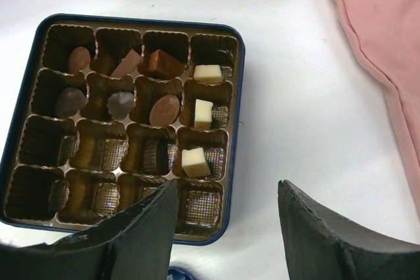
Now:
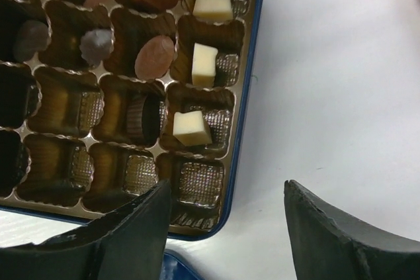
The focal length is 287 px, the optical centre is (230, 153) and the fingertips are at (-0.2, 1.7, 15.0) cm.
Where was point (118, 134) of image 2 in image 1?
[135, 171]
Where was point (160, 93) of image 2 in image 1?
[169, 137]
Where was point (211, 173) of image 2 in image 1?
[211, 199]
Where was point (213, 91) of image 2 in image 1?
[211, 132]
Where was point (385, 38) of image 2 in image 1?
[336, 90]
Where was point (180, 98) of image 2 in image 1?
[185, 140]
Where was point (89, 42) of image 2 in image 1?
[114, 101]
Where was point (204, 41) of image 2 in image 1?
[202, 97]
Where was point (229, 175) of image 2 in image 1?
[226, 193]
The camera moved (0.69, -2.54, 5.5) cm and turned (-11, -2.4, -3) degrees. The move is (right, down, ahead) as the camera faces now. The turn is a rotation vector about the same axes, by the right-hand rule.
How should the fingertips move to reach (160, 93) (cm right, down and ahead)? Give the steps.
Same point in image 1: (169, 137)
Lens distortion: small
With the camera's turn undone = (169, 137) rotated by (11, 2.4, 3) degrees = (182, 78)
Disparity in x = 182 - 160 = 22 px
Pixels from centre = 182 - 230 = -48 px
Depth = (focal length · move right - pixels from centre · move ahead) / disparity = (287 · 0.69 - (-48) · 5.5) / 22 = (198.03 - (-264)) / 22 = 462.03 / 22 = 21.0 cm
Right of the camera = (x - centre x) · depth / focal length = (160 - 230) · 21.0 / 287 = -5.1 cm
Down from the camera = (y - centre y) · depth / focal length = (93 - 153) · 21.0 / 287 = -4.4 cm
Offset = (right, down, depth) - fingertips = (-5.1, -4.4, 21.0) - (-0.2, 1.7, 15.0) = (-4.9, -6.1, 6.0) cm
Would the fingertips close on that exact spot? no
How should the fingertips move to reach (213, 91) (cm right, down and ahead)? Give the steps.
Same point in image 1: (211, 132)
Lens distortion: small
With the camera's turn undone = (211, 132) rotated by (11, 2.4, 3) degrees = (225, 75)
Disparity in y = 75 - 91 = -16 px
Pixels from centre = 75 - 153 = -78 px
Depth = (focal length · move down - pixels from centre · move ahead) / disparity = (287 · (-2.54) - (-78) · 5.5) / (-16) = (-728.98 - (-429)) / (-16) = -299.98 / (-16) = 18.7 cm
Right of the camera = (x - centre x) · depth / focal length = (213 - 230) · 18.7 / 287 = -1.1 cm
Down from the camera = (y - centre y) · depth / focal length = (91 - 153) · 18.7 / 287 = -4.0 cm
Offset = (right, down, depth) - fingertips = (-1.1, -4.0, 18.7) - (-0.2, 1.7, 15.0) = (-0.9, -5.7, 3.7) cm
Would the fingertips close on that exact spot? no
